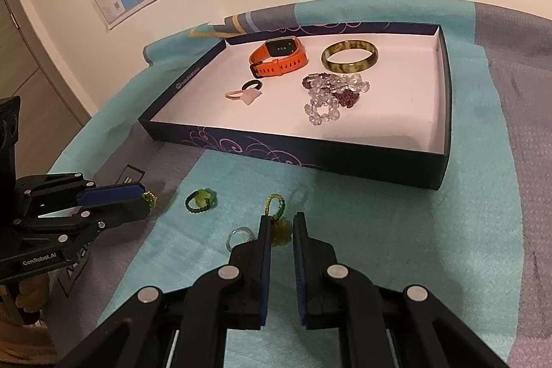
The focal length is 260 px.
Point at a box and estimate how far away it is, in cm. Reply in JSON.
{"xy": [396, 135], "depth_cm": 17.2}
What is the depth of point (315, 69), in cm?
26.3
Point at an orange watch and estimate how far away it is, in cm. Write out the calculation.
Pixel: (262, 68)
Endpoints: (249, 65), (303, 48)
Size in the image = sqrt((303 - 249)^2 + (65 - 48)^2) = 57 px
True size: about 6.3 cm
Depth = focal length * true size / size in the image = 260 * 6.3 / 57 = 28.7 cm
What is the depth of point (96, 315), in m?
0.14
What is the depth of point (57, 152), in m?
1.01
